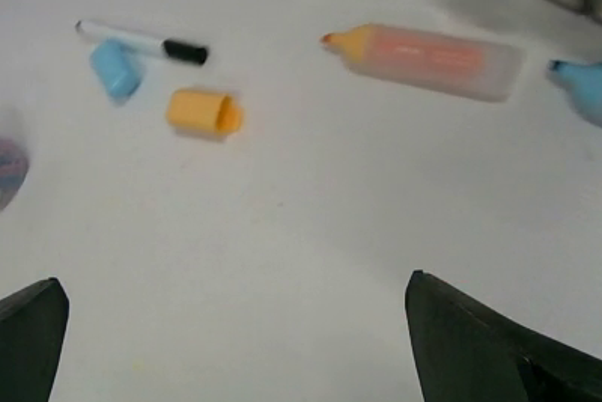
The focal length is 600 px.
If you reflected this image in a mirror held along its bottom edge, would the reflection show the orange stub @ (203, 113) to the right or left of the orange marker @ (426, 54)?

left

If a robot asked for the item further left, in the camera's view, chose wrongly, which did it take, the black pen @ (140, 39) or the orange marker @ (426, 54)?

the orange marker

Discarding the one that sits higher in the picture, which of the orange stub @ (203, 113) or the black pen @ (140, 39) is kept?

the orange stub

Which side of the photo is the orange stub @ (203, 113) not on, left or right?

right

